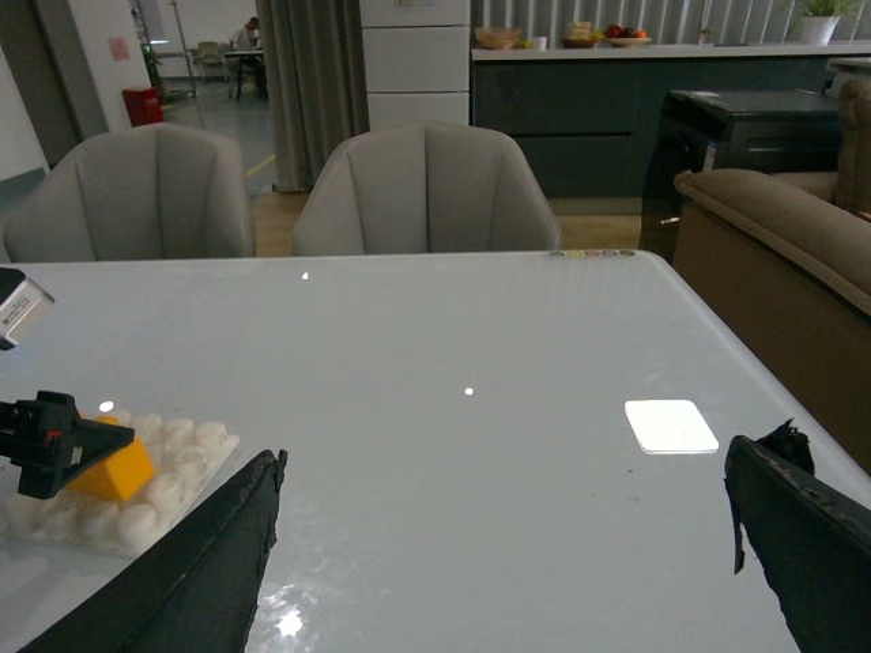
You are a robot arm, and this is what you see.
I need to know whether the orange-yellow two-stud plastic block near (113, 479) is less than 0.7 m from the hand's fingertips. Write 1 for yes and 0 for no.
1
